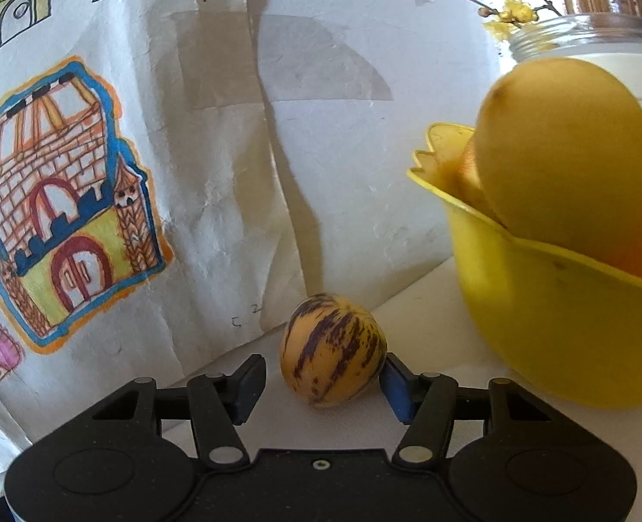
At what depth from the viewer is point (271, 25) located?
0.116m

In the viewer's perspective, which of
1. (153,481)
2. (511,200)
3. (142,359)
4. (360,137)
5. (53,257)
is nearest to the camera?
(153,481)

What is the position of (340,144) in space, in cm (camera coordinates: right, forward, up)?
(0.9, 15.5, 5.8)

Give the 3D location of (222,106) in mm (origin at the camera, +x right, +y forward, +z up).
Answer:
(-39, 116, 63)

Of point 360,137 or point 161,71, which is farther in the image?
point 360,137

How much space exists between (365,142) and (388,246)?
63 mm

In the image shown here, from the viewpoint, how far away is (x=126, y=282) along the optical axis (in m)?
0.113

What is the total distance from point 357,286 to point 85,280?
142mm

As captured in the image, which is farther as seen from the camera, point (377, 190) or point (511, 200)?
point (377, 190)

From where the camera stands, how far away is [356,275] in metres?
0.185

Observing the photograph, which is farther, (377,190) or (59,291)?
(377,190)

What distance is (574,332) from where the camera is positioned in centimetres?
7.5

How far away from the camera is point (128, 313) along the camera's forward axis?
4.58 inches

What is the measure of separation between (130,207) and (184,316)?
53 millimetres

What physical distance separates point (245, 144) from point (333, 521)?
13.0 centimetres

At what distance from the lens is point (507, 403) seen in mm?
73

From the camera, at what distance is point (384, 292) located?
7.84 inches

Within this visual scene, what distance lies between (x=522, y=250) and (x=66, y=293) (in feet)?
0.522

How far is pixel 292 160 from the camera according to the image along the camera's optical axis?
144 millimetres

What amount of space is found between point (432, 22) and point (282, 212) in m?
0.154

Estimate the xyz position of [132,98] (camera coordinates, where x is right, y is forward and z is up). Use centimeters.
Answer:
(-6.9, 9.4, 6.1)

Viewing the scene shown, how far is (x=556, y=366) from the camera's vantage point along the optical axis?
0.302 ft

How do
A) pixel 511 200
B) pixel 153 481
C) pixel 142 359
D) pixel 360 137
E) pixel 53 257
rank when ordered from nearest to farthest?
pixel 153 481 < pixel 511 200 < pixel 53 257 < pixel 142 359 < pixel 360 137
